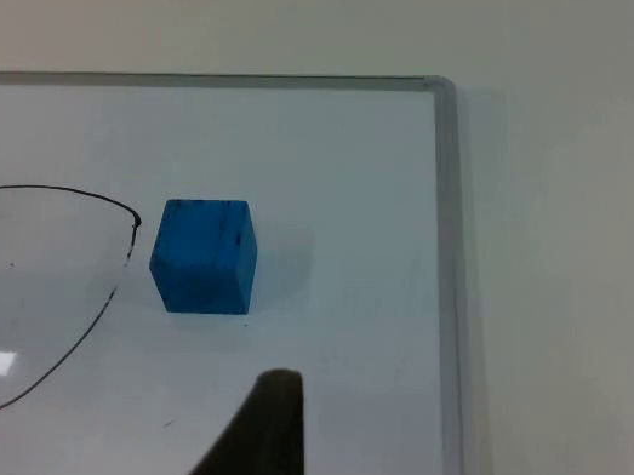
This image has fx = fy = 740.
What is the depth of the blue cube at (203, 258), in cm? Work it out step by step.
Actual span: about 6.8 cm
Endpoints: (203, 200), (203, 313)
Span in the image = 313 - 200 = 113 px
Depth = focal length * actual span / span in the image = 740 * 6.8 / 113 = 44.5 cm
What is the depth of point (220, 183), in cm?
51.8
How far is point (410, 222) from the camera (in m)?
0.487
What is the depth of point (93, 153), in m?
0.543
